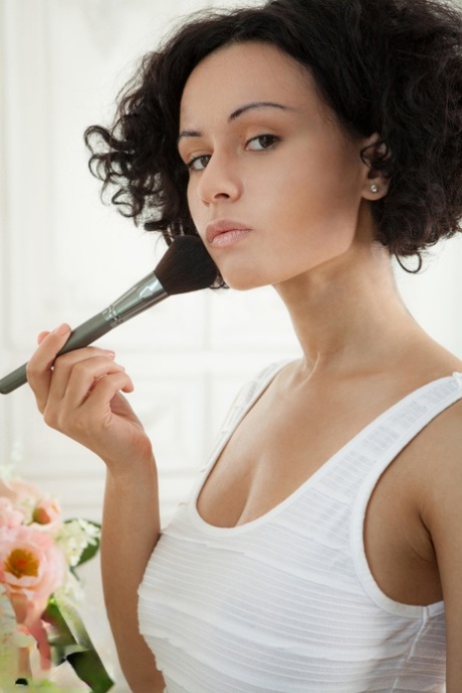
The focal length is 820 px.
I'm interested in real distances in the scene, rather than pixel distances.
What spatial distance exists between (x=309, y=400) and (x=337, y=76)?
0.31 metres

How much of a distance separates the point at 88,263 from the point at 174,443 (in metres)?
0.53

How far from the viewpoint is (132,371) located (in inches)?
84.7

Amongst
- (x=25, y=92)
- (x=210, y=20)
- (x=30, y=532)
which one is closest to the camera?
(x=30, y=532)

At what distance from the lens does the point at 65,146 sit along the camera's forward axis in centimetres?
207

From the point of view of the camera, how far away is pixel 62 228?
2.07 meters

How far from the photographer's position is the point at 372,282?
0.78 metres

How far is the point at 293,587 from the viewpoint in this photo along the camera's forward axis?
0.69m

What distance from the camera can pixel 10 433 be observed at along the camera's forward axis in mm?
2105

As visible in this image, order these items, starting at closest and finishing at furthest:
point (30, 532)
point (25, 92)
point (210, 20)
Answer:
point (30, 532)
point (210, 20)
point (25, 92)

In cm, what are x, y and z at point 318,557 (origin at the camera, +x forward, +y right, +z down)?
(69, 7, 18)

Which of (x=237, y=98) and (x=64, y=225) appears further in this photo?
(x=64, y=225)

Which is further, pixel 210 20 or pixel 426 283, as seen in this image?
pixel 426 283

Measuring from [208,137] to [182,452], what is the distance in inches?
60.5

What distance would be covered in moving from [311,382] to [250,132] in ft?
0.88

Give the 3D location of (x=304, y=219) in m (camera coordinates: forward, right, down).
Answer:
(0.71, 0.06, -0.11)

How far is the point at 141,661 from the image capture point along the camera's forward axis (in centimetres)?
93

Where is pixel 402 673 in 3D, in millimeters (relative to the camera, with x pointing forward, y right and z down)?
(702, 147, 281)

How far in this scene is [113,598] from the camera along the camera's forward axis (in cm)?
91

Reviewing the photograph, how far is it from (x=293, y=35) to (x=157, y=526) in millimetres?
521

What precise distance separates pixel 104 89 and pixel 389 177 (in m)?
1.48

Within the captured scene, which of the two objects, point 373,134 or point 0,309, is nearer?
point 373,134

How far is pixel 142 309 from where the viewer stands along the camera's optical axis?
75 cm
